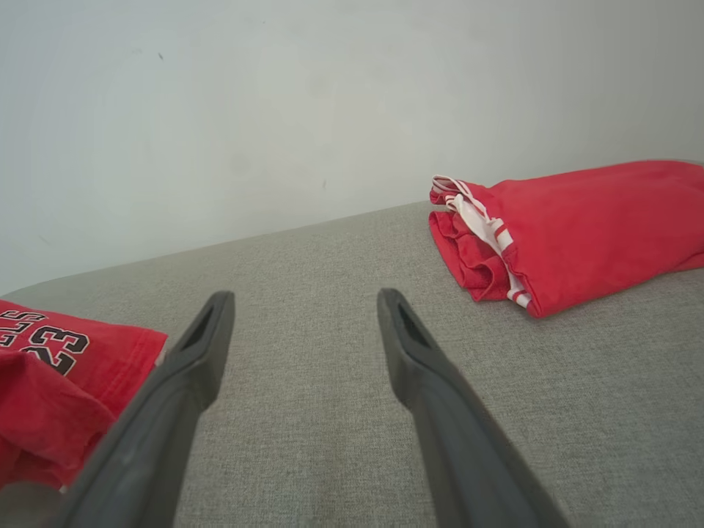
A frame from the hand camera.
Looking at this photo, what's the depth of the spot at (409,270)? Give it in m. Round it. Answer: That's 0.30 meters.
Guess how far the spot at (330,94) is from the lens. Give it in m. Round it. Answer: Close to 0.50 meters.
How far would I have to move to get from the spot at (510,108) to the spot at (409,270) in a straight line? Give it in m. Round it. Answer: It comes to 0.35 meters.
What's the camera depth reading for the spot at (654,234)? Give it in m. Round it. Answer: Estimated at 0.25 meters.
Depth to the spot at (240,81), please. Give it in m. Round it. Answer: I'd estimate 0.49 meters.
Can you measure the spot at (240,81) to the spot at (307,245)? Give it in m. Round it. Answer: Straight line: 0.28 meters.
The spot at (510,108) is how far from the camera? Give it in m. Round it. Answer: 0.51 meters from the camera.
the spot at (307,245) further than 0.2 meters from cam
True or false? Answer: True.
